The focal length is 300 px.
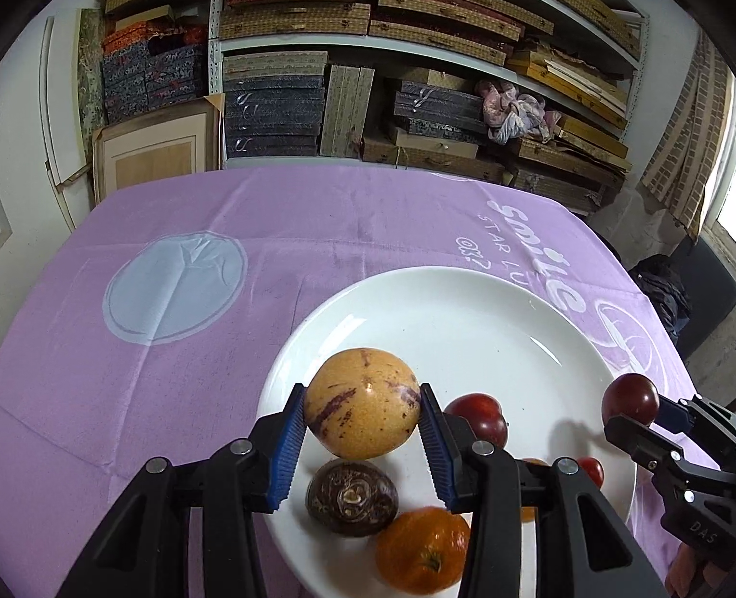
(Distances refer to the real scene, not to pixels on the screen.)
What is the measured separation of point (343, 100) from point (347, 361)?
1157mm

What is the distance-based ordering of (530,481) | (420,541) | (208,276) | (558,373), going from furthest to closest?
(208,276)
(558,373)
(420,541)
(530,481)

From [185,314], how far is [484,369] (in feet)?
0.791

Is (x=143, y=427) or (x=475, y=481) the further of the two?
(x=143, y=427)

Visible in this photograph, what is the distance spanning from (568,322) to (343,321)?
18.4cm

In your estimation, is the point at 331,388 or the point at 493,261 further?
the point at 493,261

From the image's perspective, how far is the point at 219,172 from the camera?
42.3cm

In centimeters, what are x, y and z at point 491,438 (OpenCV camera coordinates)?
(6.4, 7.1, 13.1)

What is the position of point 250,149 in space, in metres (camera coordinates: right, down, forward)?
(-0.472, -0.611, 1.027)

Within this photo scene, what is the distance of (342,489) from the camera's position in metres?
0.114

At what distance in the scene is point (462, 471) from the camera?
68mm

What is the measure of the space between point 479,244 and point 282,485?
33.6 cm

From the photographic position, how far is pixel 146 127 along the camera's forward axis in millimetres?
760

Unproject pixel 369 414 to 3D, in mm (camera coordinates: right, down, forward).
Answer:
(0, 37, 90)

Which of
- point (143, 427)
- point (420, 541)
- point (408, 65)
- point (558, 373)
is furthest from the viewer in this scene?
point (408, 65)

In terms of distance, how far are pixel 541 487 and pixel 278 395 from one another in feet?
0.416

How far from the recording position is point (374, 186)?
41.6 centimetres

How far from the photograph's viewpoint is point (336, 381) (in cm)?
9.8

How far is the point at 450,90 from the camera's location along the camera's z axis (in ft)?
3.011

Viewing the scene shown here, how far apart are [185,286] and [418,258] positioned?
0.229 meters

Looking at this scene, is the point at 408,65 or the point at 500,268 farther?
the point at 408,65

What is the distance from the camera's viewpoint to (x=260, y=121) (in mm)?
949

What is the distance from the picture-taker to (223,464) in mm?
64
